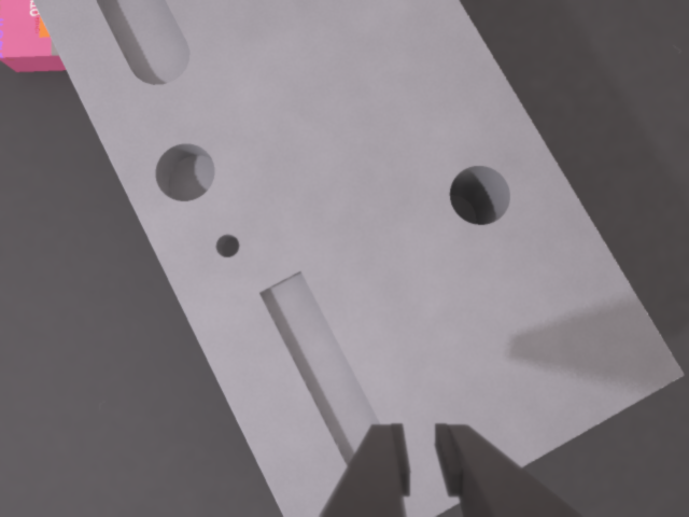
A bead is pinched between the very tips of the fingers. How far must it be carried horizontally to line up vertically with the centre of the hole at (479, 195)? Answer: 61 mm
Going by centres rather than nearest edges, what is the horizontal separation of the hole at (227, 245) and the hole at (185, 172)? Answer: 25 mm
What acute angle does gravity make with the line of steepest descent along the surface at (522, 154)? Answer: 90°
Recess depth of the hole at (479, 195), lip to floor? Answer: 34 mm
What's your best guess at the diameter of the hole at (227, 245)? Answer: 7 mm
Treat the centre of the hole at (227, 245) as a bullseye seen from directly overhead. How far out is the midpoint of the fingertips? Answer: 63 mm
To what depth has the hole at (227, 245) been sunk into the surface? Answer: 7 mm
